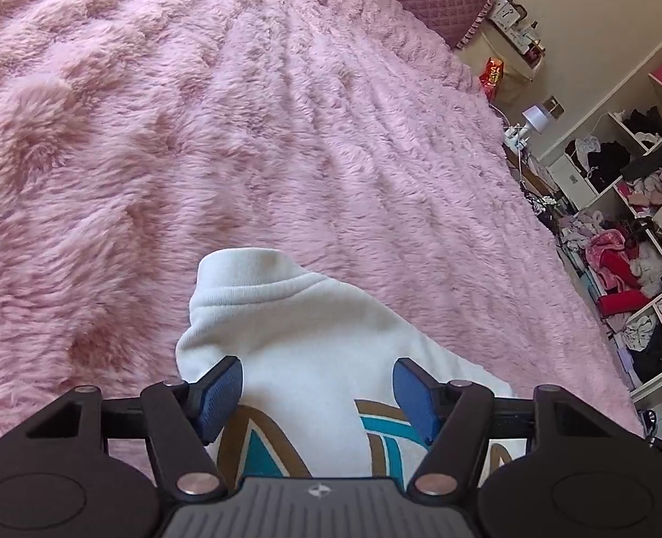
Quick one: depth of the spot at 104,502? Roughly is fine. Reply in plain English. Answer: About 2 inches.
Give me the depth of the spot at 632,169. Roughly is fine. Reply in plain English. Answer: 76 inches.
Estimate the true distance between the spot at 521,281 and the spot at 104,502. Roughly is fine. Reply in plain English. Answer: The distance is about 22 inches.
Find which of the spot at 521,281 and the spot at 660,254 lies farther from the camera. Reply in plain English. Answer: That's the spot at 660,254.
